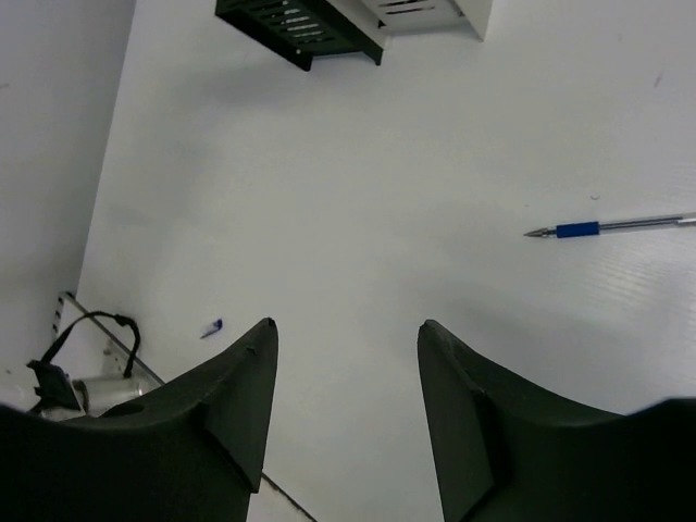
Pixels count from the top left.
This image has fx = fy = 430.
[request] How long would a straight line from point <600, 132> to point <322, 74> be? Give it in cm.
[reply] approximately 30.2 cm
[request] Can you tell how far point <124, 32> is from the camera? Give it in cm.
[reply] approximately 83.0 cm
[request] Is the separation between point <322, 74> and the camera under 33 cm? Yes or no?
[reply] no
[request] So which is further, point <252, 319> or point <600, 132>?
[reply] point <252, 319>
[request] In this image, which is closer: point <585, 306> or point <443, 442>?
[reply] point <443, 442>
[request] I'd like the distance from the camera to point <378, 178>. Give it in cm.
[reply] approximately 43.4 cm
[request] Distance from point <124, 32> to point <378, 178>? Give it in cm.
[reply] approximately 72.2 cm
